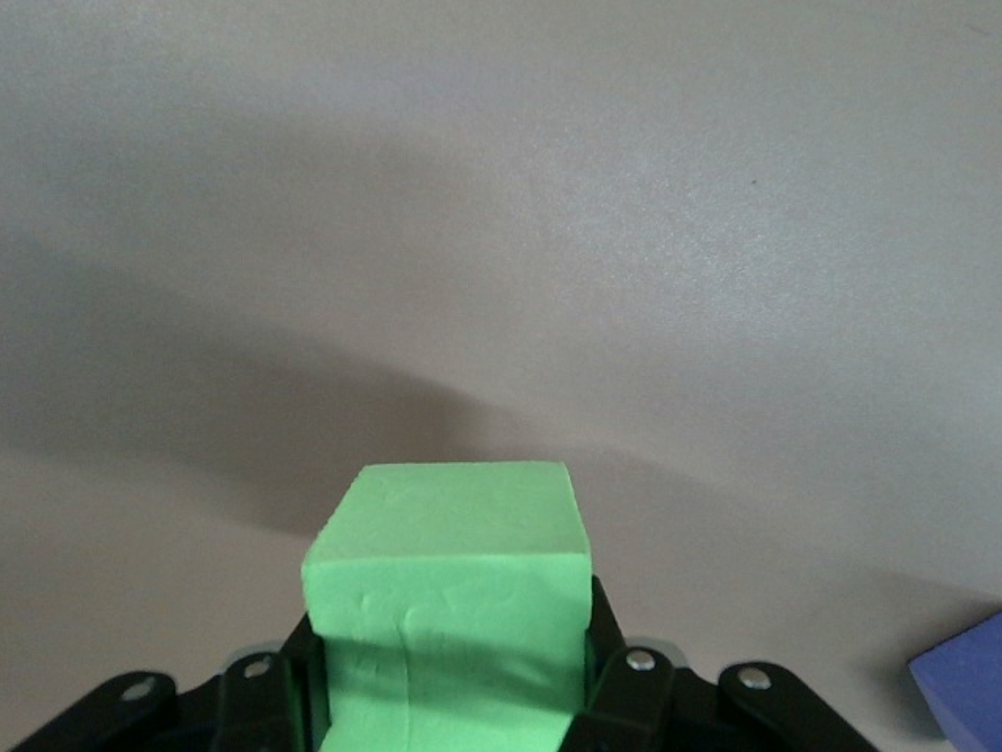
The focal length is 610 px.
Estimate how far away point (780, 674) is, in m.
0.105
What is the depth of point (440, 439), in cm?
23.0
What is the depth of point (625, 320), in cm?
22.1
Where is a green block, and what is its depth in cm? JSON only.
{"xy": [446, 572], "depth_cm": 11.9}
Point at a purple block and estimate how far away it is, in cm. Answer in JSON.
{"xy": [958, 674], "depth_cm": 26.3}
